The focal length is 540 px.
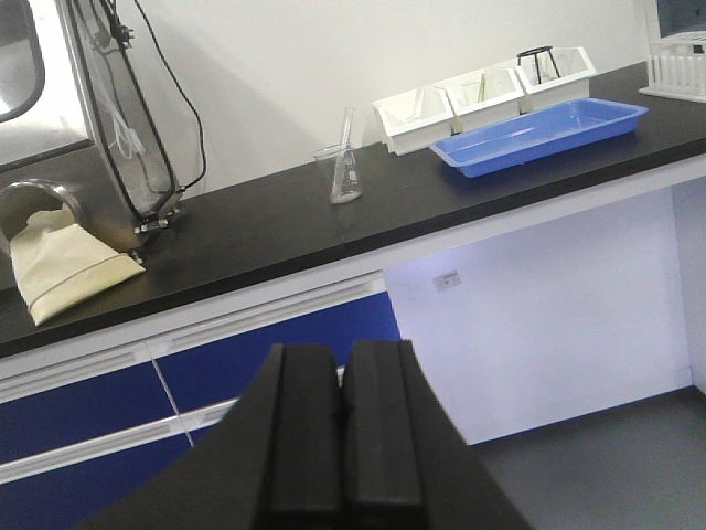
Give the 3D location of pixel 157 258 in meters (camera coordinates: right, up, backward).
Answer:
(-0.349, -0.024, -1.027)

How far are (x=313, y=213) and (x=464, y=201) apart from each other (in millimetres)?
297

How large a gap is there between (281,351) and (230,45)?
1429mm

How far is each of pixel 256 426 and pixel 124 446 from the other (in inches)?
37.79

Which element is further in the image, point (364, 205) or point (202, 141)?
point (202, 141)

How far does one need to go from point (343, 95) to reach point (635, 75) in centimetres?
71.4

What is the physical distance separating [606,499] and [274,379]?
4.253 feet

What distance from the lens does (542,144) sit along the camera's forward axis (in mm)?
892

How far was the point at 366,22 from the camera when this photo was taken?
1.403m

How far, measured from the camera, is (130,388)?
0.891 metres

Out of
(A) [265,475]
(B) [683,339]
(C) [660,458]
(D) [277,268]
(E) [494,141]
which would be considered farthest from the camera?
(B) [683,339]

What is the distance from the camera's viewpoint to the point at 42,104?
3.132 ft

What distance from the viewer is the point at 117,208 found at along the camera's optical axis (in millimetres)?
986

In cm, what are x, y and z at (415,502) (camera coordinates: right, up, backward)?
(0.9, -3.3, -7.1)

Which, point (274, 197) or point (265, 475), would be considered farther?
point (274, 197)

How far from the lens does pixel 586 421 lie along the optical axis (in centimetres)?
136.4

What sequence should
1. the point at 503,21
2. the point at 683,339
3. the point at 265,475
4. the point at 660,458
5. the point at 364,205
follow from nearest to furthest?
the point at 265,475, the point at 364,205, the point at 660,458, the point at 683,339, the point at 503,21

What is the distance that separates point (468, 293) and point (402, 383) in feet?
3.927

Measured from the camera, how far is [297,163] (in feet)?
4.961

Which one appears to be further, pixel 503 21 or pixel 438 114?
pixel 503 21

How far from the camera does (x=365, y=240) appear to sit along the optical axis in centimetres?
81.6

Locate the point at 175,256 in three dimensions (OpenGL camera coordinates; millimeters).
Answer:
(-308, -20, -1006)

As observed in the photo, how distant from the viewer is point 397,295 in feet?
4.104
